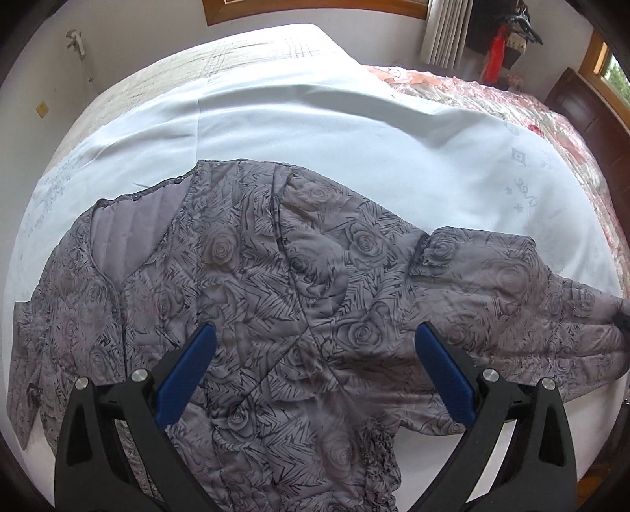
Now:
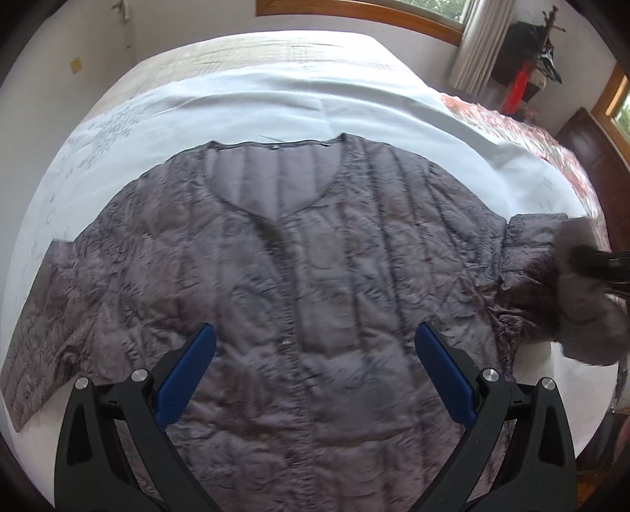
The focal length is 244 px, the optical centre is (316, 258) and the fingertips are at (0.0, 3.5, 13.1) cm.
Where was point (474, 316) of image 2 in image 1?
[312, 400]
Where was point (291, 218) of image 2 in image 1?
[129, 279]
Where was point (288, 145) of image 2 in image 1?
[148, 191]
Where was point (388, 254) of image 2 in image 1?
[198, 316]
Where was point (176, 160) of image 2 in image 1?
[74, 226]
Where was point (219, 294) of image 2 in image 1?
[86, 352]
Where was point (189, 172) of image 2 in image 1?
[78, 239]
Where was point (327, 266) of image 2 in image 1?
[145, 330]
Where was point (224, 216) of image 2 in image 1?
[93, 280]
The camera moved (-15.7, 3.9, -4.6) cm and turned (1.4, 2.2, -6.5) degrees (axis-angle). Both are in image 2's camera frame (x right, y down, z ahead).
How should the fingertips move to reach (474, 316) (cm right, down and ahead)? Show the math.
Match in image 1: (312, 400)
Lens distortion: too large to triangulate
Depth by eye ~ 17.5 cm
Right of the camera ~ 13.7 cm
Down from the camera ~ 5.0 cm
Offset = (right, down, depth) - fingertips = (13.7, 5.0, 17.5) - (0.0, 3.5, 13.1) = (13.7, 1.5, 4.4) cm
Would the fingertips close on that exact spot? no
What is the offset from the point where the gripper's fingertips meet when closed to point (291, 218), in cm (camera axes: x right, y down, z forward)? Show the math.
Match in image 1: (129, 279)
Lens distortion: too large to triangulate
Depth by eye ~ 21.0 cm
Right of the camera = (x - centre x) * depth / focal length = (291 - 316) * 21.0 / 244 = -2.2 cm
Down from the camera = (y - centre y) * depth / focal length = (218 - 258) * 21.0 / 244 = -3.4 cm
Offset = (right, down, depth) - fingertips = (-2.2, -3.4, 21.0) - (0.0, 3.5, 13.1) = (-2.2, -6.9, 7.9) cm
Would the fingertips close on that exact spot? no
